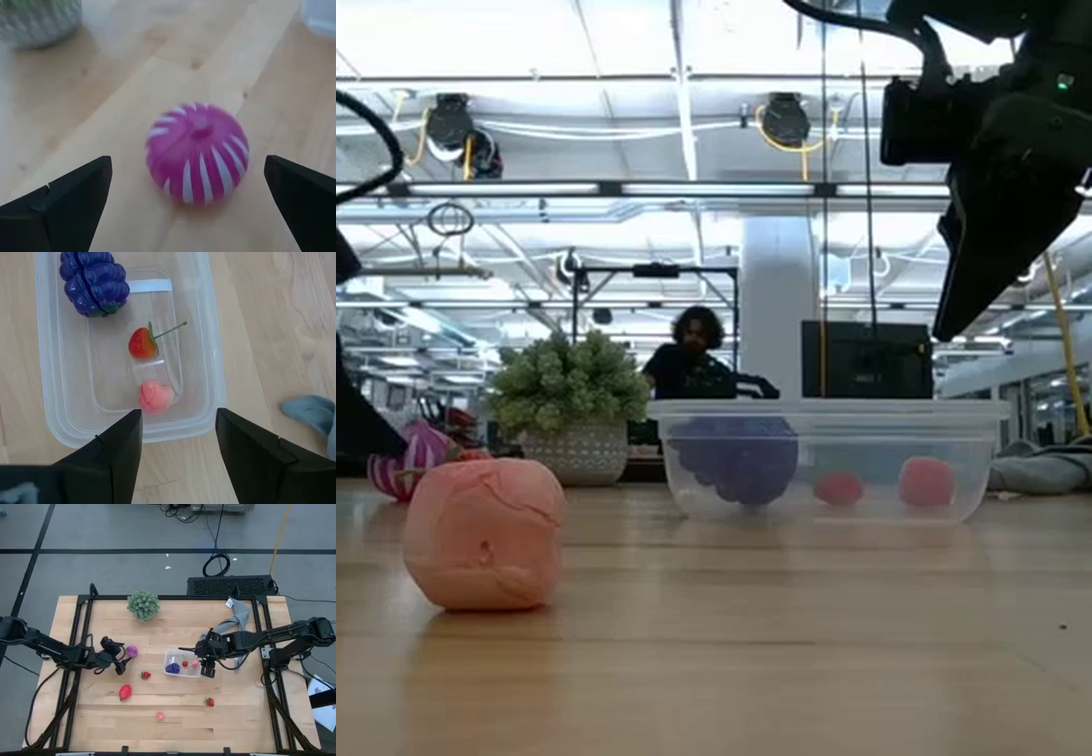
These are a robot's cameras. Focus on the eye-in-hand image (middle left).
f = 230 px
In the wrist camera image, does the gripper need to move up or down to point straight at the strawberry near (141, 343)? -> Move the hand up.
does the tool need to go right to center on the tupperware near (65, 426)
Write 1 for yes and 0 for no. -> 0
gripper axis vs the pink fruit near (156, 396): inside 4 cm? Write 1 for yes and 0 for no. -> 1
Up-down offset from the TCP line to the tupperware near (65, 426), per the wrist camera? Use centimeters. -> Just 5.2 cm down.
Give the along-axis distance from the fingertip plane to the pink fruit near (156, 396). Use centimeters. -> Close to 6.8 cm.
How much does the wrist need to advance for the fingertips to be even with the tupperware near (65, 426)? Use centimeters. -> About 7.3 cm.
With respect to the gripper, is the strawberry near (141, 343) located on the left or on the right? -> I'm going with left.
